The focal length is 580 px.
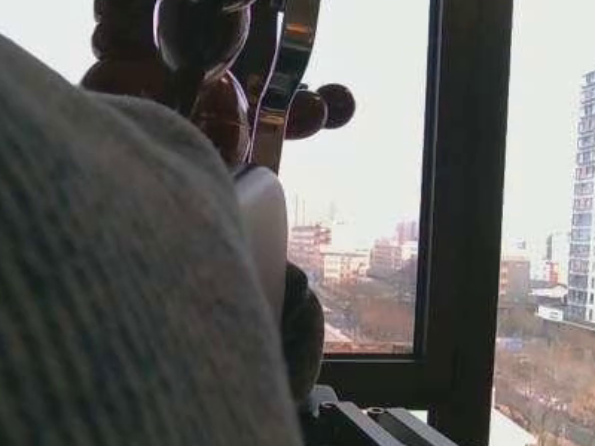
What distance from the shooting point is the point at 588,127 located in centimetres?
128.2

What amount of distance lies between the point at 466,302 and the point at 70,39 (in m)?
0.99

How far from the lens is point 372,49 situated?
4.085 ft

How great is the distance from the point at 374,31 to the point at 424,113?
0.650 ft

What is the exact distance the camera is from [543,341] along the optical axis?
1283 millimetres

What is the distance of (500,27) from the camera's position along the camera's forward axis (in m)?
1.24

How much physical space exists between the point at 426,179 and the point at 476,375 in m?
0.43

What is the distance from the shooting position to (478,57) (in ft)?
4.06

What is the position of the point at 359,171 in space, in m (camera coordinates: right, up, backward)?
(0.127, 0.106, -1.247)

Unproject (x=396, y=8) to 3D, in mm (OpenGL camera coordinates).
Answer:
(199, 440, -1250)

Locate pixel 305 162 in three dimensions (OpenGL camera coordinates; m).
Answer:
(0.015, 0.124, -1.231)

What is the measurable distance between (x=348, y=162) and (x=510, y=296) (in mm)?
446

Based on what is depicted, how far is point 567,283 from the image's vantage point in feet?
4.22

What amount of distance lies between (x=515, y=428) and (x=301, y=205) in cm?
67.1

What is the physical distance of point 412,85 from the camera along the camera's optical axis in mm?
1259

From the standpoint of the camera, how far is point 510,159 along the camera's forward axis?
1.26 metres

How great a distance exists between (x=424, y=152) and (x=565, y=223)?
1.093ft

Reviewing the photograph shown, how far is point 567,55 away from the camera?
1272 millimetres
